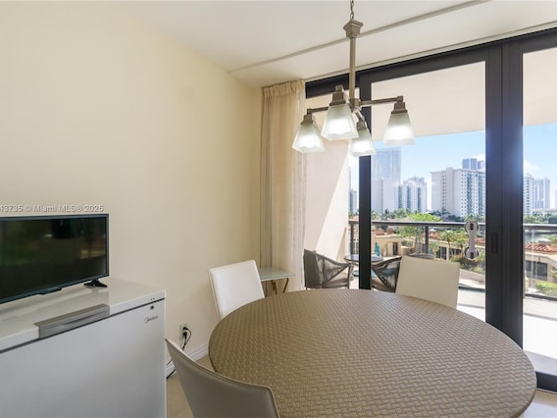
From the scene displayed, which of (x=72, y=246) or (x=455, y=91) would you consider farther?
(x=455, y=91)

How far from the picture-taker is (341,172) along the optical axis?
4018mm

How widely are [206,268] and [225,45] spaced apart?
6.35 ft

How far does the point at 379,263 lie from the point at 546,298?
1.28 metres

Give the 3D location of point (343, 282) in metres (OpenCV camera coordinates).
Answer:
(0.71, 0.79, 3.11)

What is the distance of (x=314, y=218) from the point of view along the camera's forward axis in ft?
12.3

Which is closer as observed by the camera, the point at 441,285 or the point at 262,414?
the point at 262,414

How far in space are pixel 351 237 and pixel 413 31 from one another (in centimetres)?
197

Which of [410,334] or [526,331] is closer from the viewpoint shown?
[410,334]

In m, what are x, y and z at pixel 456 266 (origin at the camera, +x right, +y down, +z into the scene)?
(1.20, 0.39, 1.90)

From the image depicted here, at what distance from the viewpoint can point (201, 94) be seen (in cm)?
264

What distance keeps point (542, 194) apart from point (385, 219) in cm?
118

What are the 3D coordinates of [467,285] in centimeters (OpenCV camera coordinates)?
(165, 66, 246)

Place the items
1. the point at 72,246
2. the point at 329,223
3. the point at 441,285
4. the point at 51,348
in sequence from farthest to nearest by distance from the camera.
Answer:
the point at 329,223
the point at 441,285
the point at 72,246
the point at 51,348

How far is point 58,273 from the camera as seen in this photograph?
1.53m

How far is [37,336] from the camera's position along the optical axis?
119cm

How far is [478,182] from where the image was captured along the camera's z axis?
2331 millimetres

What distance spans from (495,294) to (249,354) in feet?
7.06

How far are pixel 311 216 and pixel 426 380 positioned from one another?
108 inches

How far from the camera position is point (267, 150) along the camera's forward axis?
3.13m

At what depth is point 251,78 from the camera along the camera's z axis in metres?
2.99

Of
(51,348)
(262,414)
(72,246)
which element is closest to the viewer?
(262,414)

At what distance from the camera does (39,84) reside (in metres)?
1.64
